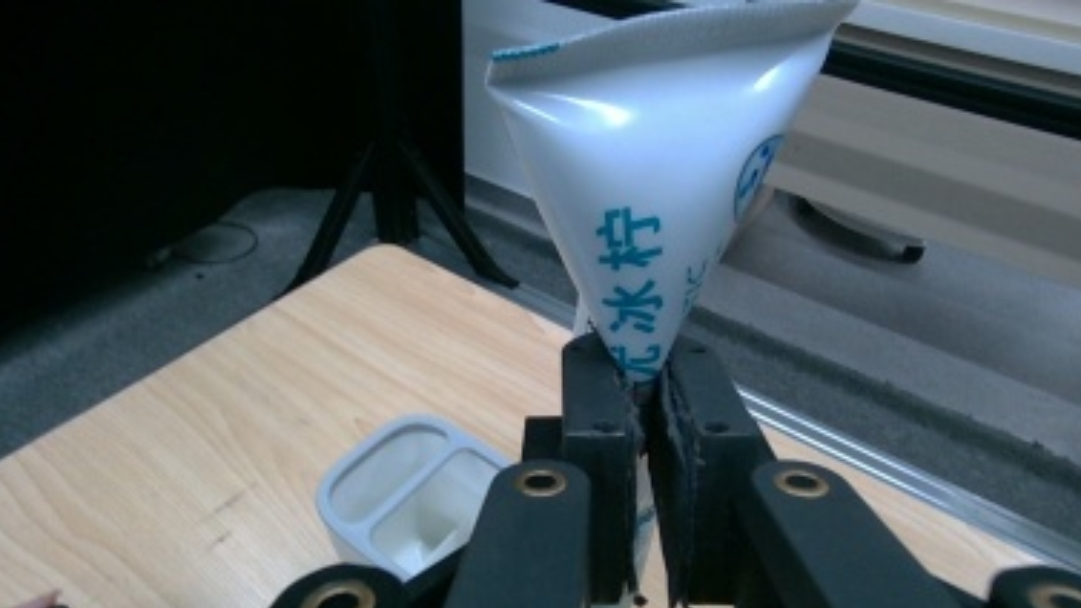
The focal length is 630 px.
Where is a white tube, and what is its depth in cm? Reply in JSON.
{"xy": [660, 159], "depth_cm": 7.6}
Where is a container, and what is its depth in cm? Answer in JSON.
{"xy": [405, 503], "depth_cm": 29.5}
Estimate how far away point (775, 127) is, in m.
0.078
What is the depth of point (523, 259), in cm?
168.8
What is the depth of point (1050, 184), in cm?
110.5
